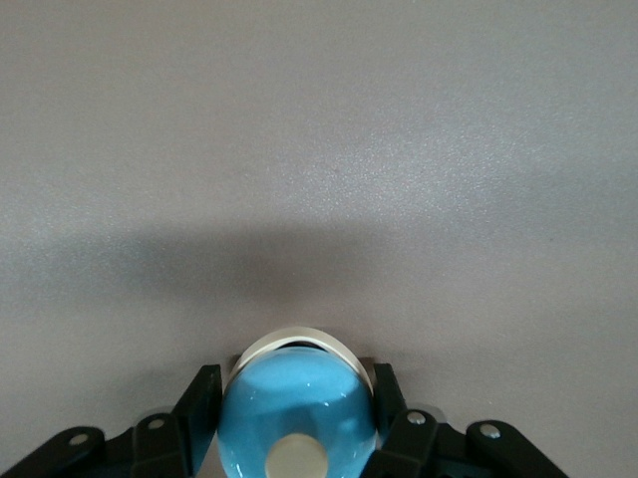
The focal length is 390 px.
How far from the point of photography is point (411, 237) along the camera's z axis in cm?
15.7

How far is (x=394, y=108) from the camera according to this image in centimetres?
15.4

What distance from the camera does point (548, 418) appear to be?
160 mm

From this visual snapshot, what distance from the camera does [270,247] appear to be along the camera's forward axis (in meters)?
0.157

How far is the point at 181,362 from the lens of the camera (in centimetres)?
16.0

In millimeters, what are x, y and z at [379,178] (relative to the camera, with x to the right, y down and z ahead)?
(23, -25, 155)

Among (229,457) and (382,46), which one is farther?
(382,46)

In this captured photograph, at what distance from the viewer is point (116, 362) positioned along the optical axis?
0.527 feet

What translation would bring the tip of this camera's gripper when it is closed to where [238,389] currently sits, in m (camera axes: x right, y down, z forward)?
(-0.018, -0.007, -0.028)

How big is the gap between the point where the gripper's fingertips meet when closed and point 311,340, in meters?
0.025

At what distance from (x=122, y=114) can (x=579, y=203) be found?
0.189m

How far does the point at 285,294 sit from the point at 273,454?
0.060m

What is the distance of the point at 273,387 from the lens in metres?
0.131

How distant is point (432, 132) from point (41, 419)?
0.664 ft

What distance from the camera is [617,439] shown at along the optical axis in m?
0.160

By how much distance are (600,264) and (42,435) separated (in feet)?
0.802

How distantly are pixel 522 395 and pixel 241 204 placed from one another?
14.1cm

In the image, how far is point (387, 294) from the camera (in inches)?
6.22

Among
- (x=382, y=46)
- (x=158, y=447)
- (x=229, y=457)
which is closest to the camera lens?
(x=158, y=447)

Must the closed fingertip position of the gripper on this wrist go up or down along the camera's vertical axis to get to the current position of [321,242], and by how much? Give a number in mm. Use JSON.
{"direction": "up", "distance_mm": 59}

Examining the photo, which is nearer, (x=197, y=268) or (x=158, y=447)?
(x=158, y=447)

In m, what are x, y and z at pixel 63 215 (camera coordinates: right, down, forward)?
(-0.106, -0.010, 0.158)

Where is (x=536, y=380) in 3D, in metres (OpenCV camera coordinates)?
(0.090, 0.059, 0.159)

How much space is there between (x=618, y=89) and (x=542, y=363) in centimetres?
11.5

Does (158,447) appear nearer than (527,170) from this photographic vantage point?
Yes

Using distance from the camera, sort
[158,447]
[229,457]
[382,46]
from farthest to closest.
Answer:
[382,46] > [229,457] > [158,447]

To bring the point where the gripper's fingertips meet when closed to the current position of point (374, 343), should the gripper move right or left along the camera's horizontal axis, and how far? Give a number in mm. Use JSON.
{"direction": "right", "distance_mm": 33}
